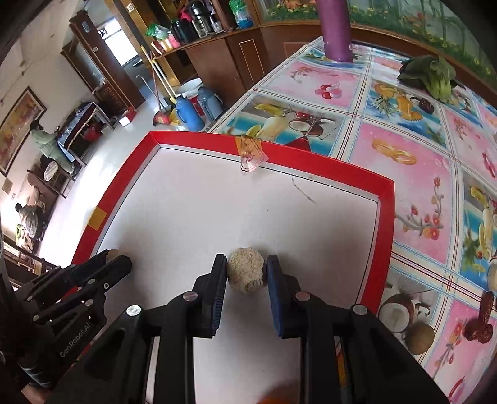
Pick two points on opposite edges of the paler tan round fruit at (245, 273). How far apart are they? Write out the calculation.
True size ≈ 2.8 cm
Opposite edges: (245, 247), (245, 293)
Size in pixels = 293 - 247 = 46 px
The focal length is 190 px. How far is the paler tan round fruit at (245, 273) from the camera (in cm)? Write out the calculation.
Depth = focal length × true size / size in pixels = 190 × 2.8 / 46 = 11.6 cm
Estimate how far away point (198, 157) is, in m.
0.195
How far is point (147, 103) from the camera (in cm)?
256.0
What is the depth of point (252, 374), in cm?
9.4
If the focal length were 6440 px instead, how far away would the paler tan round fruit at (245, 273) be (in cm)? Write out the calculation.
Depth = focal length × true size / size in pixels = 6440 × 2.8 / 46 = 392.0 cm
